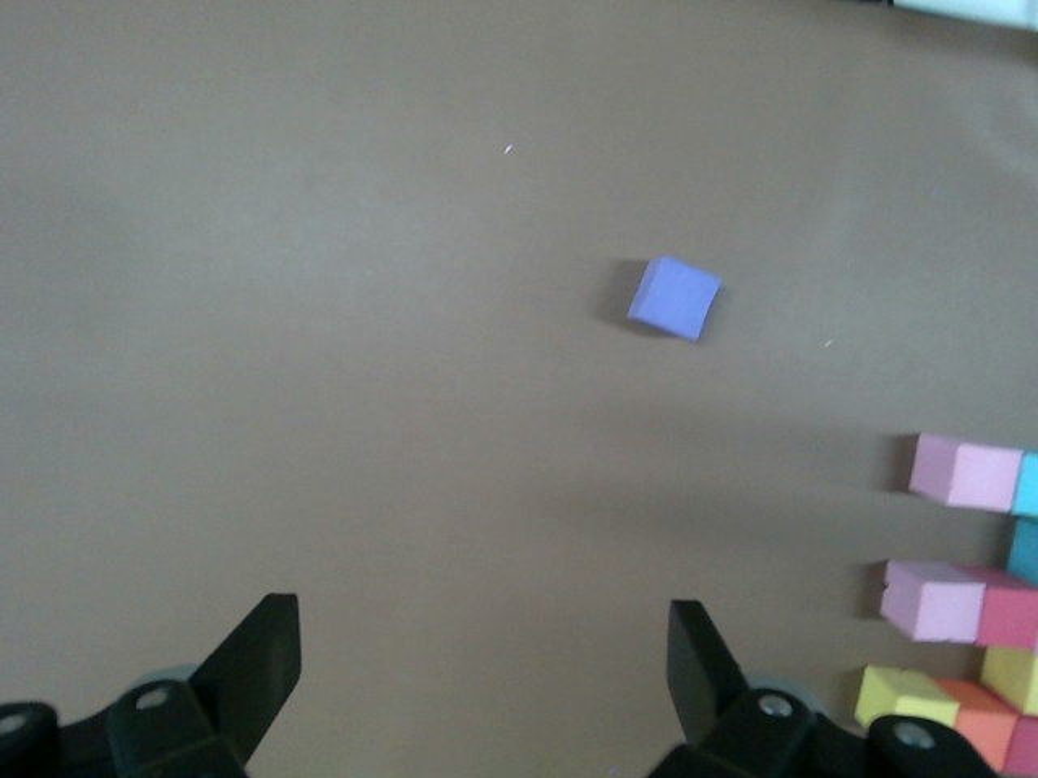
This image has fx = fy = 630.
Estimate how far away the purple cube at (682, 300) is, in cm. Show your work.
True size ≈ 6.5 cm
Opposite edges: (641, 284), (707, 310)
Size in the image = √((707 − 641)² + (310 − 284)²) = 71 px
Distance = focal length × true size / size in the image = 630 × 6.5 / 71 = 57.7 cm
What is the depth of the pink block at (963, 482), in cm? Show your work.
True size ≈ 6.1 cm
Opposite edges: (960, 506), (970, 443)
Size in the image = √((970 − 960)² + (506 − 443)²) = 64 px
Distance = focal length × true size / size in the image = 630 × 6.1 / 64 = 60.0 cm
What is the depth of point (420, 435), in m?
0.639
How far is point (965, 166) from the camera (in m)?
0.616
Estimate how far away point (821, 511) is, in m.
0.657
